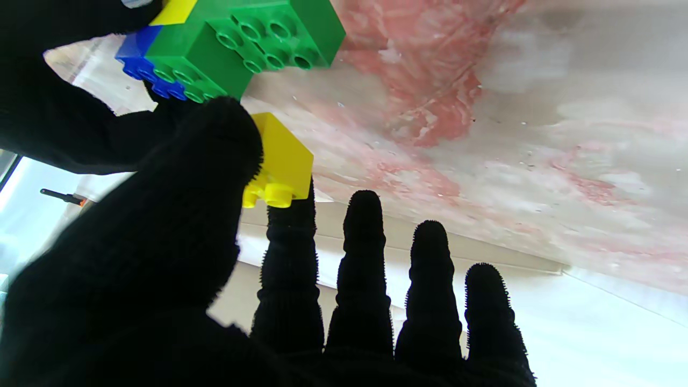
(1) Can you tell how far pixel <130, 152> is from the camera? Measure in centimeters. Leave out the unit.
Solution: 17.5
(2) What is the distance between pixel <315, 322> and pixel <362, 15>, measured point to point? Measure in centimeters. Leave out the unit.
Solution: 13.1
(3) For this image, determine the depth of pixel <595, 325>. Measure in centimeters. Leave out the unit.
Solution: 33.6
